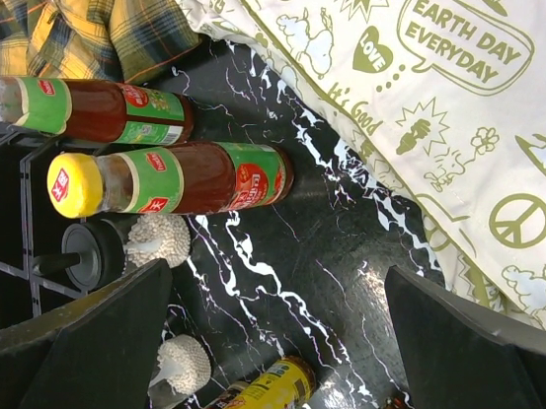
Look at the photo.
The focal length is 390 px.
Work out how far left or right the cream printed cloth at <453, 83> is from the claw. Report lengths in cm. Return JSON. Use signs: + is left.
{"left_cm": -10.3}

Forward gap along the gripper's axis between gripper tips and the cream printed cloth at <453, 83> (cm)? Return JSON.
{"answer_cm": 12.1}

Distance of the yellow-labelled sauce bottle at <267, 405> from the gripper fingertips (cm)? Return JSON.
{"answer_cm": 19.1}

